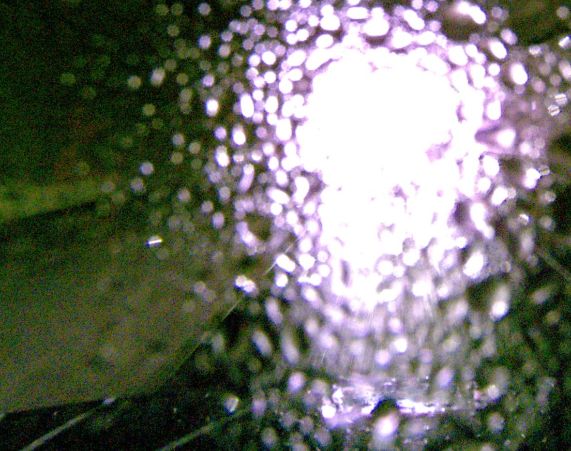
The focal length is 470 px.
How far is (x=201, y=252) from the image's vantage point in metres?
7.02

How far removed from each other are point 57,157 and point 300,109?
23.4 meters

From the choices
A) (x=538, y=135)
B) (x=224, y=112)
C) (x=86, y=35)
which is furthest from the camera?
(x=538, y=135)

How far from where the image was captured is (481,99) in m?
36.8

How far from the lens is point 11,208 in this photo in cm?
926

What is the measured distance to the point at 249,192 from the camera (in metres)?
13.5

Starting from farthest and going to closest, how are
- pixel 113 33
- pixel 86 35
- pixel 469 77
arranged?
1. pixel 469 77
2. pixel 113 33
3. pixel 86 35

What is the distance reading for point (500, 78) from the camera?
29.4 m

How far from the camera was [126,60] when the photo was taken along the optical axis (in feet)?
39.1

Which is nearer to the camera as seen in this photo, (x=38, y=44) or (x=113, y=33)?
(x=38, y=44)

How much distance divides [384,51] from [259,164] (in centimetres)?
955

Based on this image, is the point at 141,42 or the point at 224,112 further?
the point at 224,112

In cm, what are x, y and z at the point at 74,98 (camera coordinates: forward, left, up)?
(1044, 410, 264)

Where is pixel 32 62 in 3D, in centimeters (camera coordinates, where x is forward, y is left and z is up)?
(928, 436, 298)

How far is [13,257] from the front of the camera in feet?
23.6

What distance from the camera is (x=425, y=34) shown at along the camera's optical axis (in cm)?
2149

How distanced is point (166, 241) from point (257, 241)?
138 centimetres

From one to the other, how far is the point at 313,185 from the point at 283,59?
47.7 feet

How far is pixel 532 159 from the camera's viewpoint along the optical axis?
21957 millimetres

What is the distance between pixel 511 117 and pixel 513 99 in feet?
4.38

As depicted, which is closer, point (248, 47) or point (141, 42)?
point (141, 42)

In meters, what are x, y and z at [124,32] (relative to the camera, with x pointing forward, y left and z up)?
(11.77, 3.70, 4.62)

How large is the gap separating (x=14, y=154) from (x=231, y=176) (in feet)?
30.5
